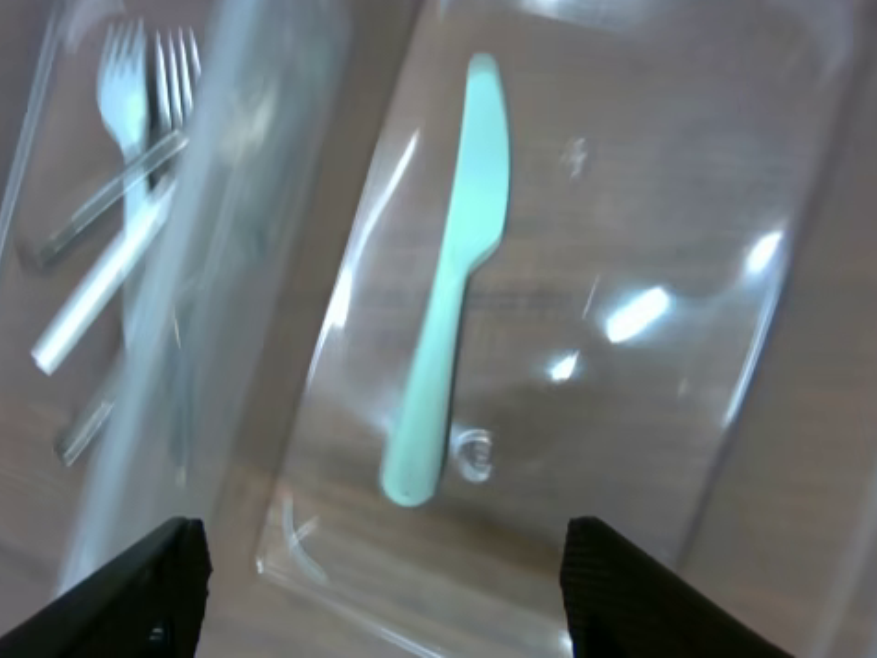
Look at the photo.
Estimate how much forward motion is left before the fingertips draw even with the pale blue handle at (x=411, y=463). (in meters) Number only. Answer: 0.128
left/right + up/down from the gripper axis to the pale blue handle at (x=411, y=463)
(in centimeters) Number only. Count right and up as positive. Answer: [+1.4, -8.2]
